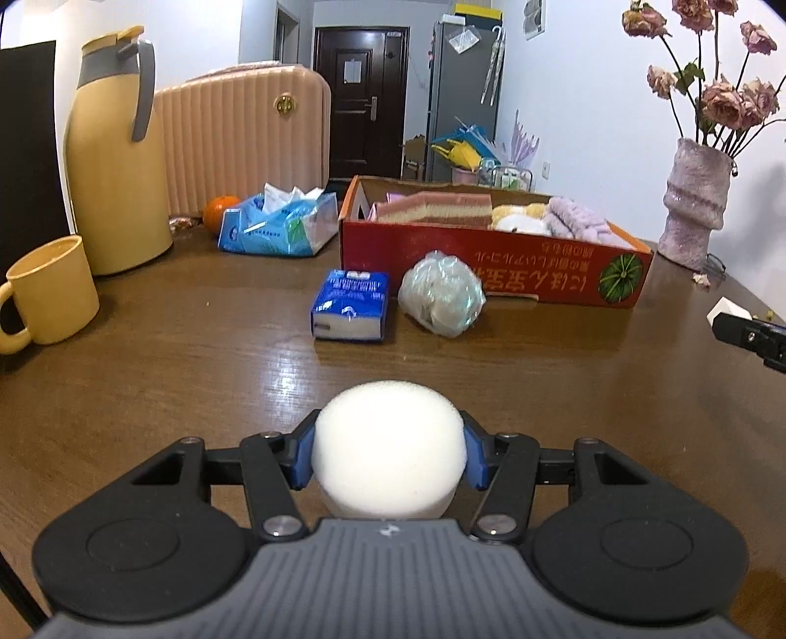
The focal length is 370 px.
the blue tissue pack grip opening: 5.5 cm
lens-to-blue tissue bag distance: 39.9 cm
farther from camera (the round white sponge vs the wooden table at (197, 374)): the wooden table
